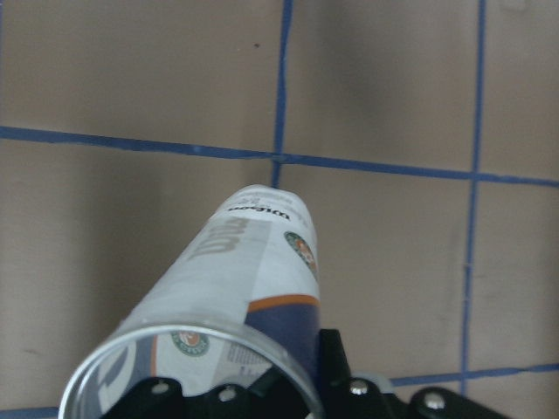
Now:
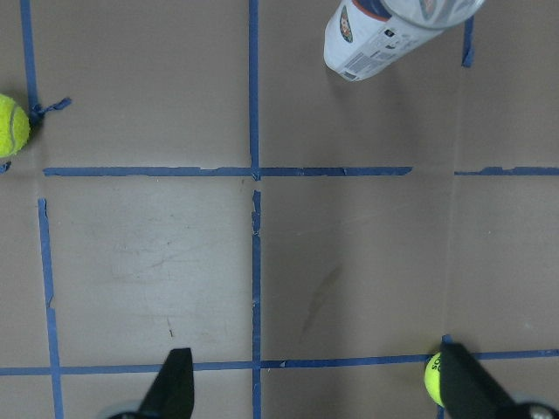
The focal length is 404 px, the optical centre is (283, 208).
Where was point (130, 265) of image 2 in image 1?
out of view
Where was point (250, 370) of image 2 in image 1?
out of view
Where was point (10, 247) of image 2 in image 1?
out of view
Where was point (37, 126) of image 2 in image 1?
out of view
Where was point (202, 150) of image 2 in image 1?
out of view
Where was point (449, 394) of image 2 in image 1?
on the gripper
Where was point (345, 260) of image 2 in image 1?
out of view
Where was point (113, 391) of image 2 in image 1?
out of view
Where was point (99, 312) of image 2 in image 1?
out of view
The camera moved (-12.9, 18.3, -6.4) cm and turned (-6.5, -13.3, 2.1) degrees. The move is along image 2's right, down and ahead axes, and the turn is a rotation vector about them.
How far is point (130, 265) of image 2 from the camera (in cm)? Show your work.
Match in image 1: out of view, so can't triangulate
Depth ≈ 47.2 cm
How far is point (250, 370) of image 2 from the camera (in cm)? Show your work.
Match in image 1: out of view, so can't triangulate
Depth ≈ 50.3 cm
